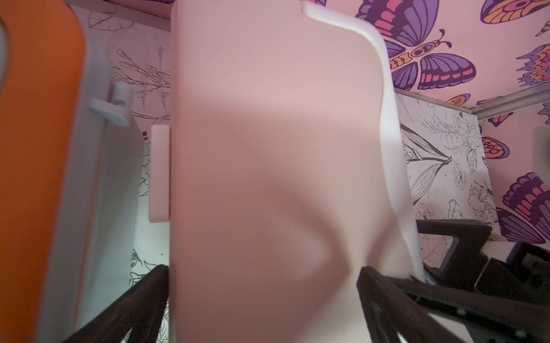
Centering the claw on the blue-grey kit at pixel (39, 148) means moving it 0.08 metres left and 0.06 metres up.
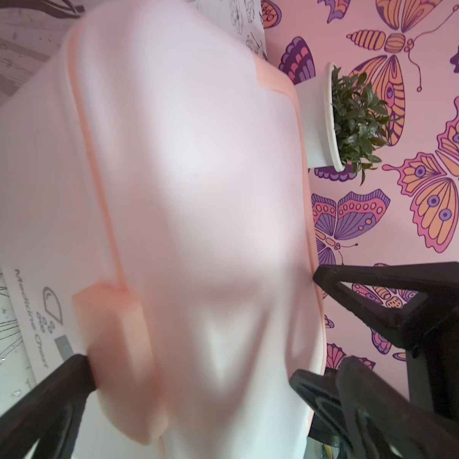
Centering the claw on the peach latch at pixel (116, 337) means moving it 0.03 metres left and 0.02 metres up.
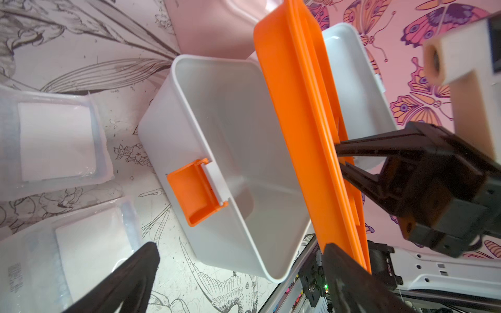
Centering the claw on the case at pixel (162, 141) means moving it 0.09 metres left and 0.01 metres up.
